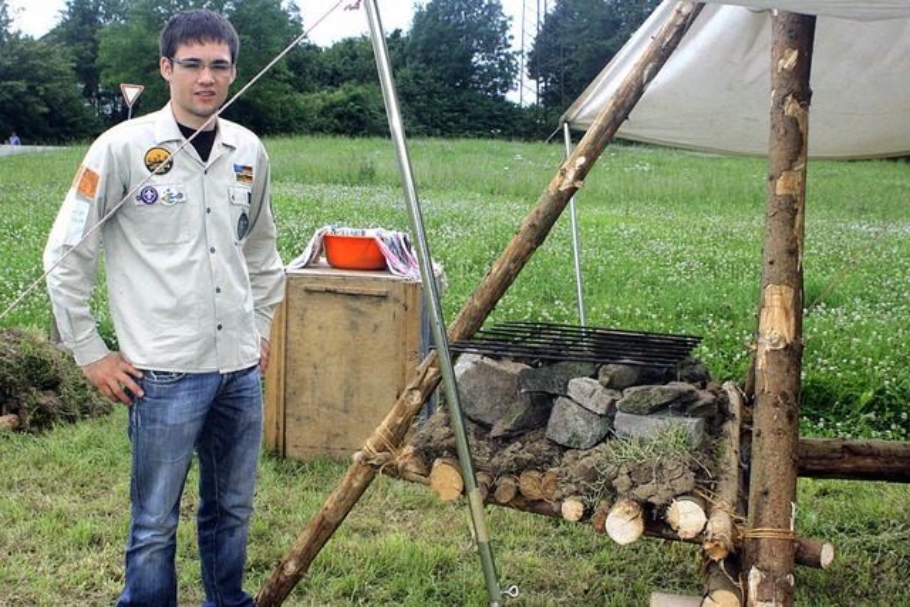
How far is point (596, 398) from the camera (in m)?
3.176
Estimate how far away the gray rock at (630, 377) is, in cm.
329.9
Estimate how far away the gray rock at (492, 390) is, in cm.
341.6
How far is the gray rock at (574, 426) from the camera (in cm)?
315.9
